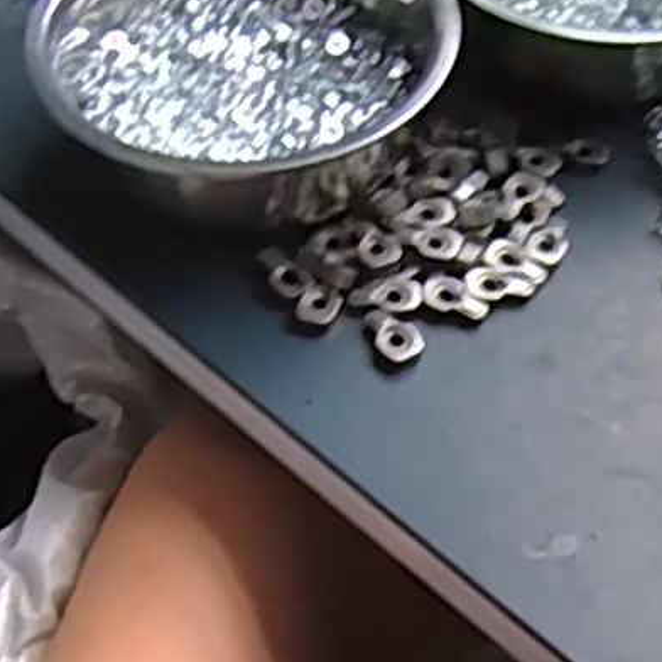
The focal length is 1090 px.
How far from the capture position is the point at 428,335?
0.465m

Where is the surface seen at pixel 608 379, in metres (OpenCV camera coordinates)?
(0.117, 0.020, 0.451)

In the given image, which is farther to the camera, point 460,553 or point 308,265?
point 308,265

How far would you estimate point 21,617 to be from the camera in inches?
20.45

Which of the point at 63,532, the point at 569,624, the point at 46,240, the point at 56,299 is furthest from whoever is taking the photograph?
the point at 56,299

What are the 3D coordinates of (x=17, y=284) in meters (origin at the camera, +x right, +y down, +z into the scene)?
(-0.169, -0.026, 0.620)

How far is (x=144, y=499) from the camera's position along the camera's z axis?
53.2cm

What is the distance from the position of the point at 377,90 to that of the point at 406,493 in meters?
0.198

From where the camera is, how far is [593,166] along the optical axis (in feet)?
1.709

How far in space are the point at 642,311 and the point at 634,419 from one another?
0.059 metres

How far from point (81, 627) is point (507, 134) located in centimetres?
30.1

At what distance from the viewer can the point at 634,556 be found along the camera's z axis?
40.2 cm

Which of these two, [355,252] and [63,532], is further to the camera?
[63,532]

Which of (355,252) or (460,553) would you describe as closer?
(460,553)

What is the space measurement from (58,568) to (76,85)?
0.223 meters

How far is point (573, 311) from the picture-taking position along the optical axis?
473mm

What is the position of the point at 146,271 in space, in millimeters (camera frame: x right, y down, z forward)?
(-81, -27, 499)

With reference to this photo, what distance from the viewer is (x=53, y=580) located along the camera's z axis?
1.736 feet

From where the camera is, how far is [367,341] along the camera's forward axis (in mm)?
469

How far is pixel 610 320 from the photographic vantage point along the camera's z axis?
47.1 cm

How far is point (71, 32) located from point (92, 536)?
23.4 centimetres

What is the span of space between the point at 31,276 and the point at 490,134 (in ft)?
0.876

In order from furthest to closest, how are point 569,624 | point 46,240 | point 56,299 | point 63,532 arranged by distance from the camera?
point 56,299 → point 63,532 → point 46,240 → point 569,624
